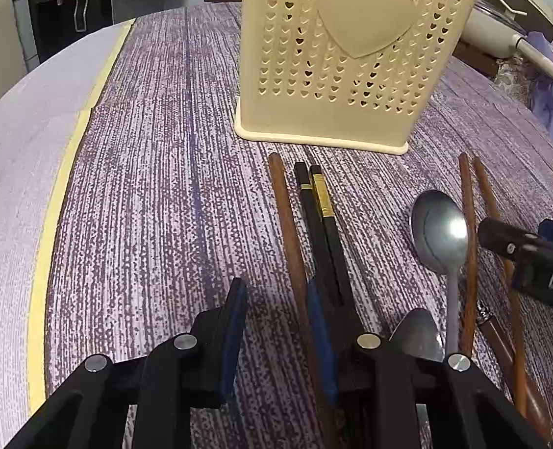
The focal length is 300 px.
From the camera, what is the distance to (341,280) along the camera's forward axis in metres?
0.139

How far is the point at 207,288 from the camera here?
132 millimetres

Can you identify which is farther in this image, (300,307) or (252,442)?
(300,307)

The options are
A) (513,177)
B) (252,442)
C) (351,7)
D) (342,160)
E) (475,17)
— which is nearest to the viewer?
(252,442)

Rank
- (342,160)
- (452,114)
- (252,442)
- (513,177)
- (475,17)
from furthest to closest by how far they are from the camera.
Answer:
1. (475,17)
2. (452,114)
3. (513,177)
4. (342,160)
5. (252,442)

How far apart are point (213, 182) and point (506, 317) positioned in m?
0.195

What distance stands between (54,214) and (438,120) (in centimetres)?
32.4

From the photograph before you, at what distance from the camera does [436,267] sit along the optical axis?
146mm

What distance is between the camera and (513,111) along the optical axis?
33.2 cm

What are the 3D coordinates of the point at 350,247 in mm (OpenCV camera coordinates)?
(39, 12, 154)

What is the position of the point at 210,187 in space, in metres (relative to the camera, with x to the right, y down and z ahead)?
(-0.037, -0.021, 0.167)

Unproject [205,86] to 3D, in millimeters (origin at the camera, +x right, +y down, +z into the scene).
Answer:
(-61, -118, 234)

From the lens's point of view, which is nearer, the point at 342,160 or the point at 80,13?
the point at 342,160

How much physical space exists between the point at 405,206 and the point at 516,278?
92 millimetres

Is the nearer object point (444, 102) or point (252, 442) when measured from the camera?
point (252, 442)

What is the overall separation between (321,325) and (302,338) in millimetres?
41

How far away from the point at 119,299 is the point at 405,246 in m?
0.150

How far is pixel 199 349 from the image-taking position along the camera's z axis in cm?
7.1

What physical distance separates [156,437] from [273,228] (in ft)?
0.396

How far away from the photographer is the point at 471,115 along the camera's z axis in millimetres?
281

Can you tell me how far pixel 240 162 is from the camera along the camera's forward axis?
0.183 m

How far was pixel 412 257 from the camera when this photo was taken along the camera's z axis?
15.4cm

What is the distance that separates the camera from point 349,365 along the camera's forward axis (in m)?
0.070
